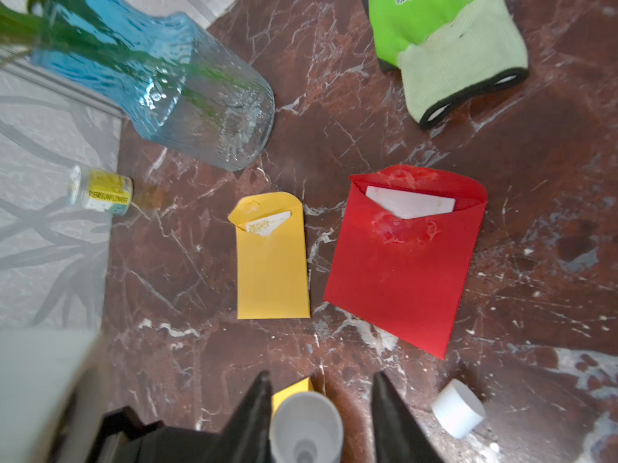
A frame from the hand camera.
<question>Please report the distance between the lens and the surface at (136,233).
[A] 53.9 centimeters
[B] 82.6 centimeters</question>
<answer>A</answer>
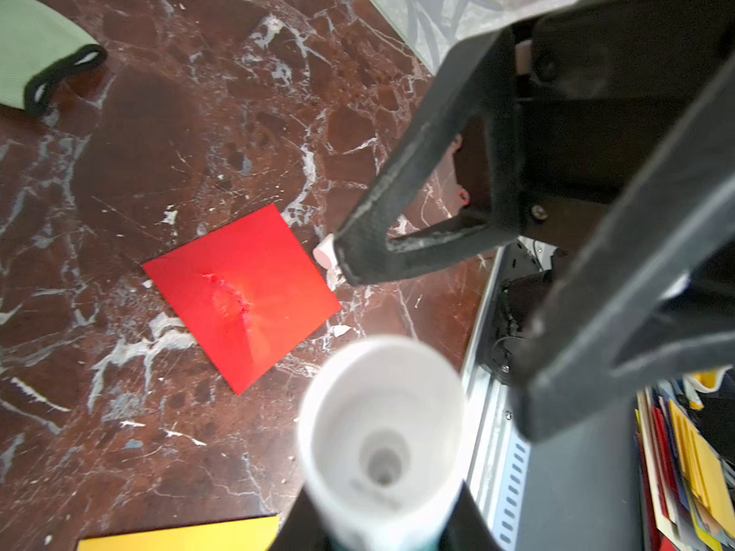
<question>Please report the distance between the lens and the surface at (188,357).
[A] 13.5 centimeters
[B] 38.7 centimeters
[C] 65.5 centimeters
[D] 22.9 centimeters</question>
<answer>D</answer>
